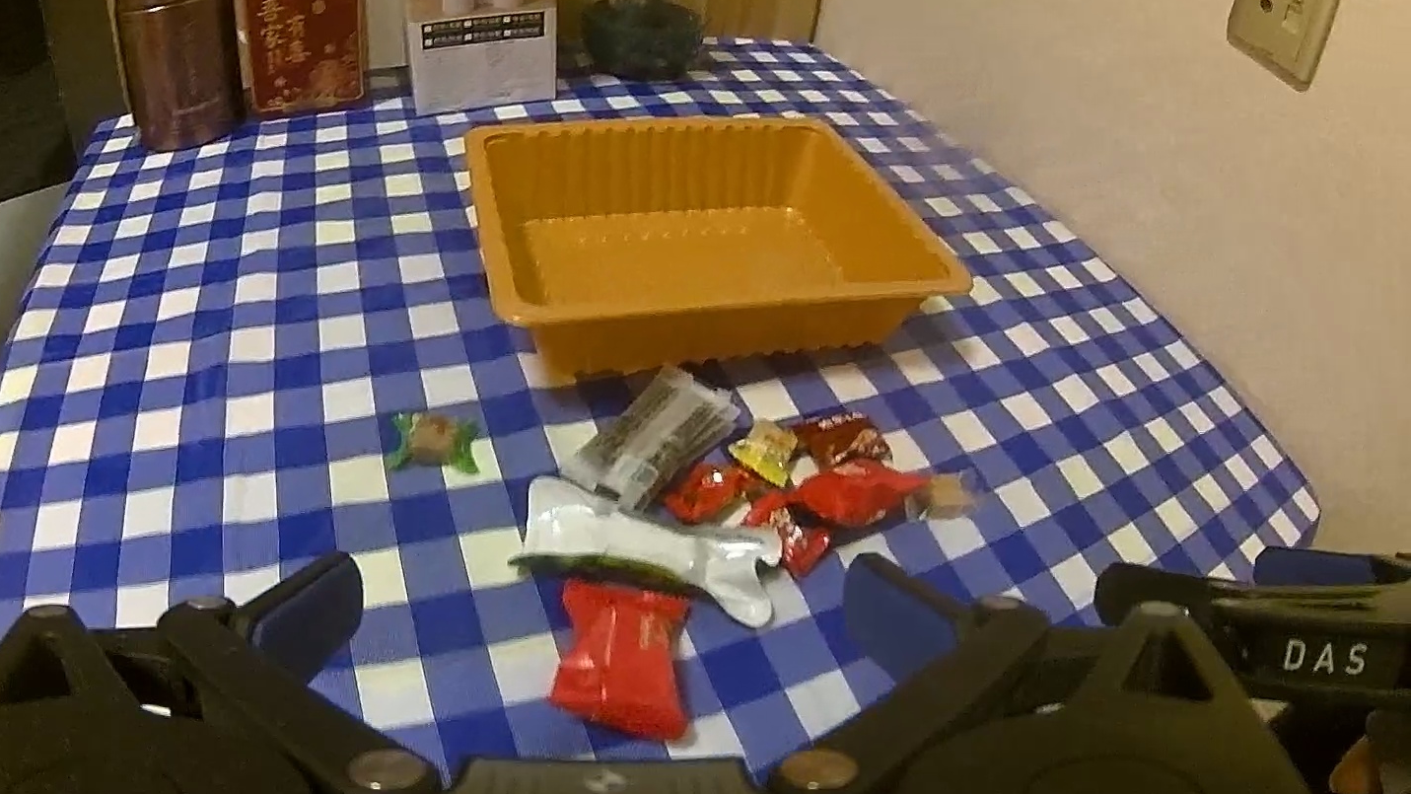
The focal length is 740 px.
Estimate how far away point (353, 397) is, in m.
0.378
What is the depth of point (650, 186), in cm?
51.6
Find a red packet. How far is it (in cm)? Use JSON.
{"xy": [625, 670], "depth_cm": 25.6}
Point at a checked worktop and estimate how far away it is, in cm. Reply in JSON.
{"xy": [231, 369], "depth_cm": 38.0}
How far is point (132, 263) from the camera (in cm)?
44.2
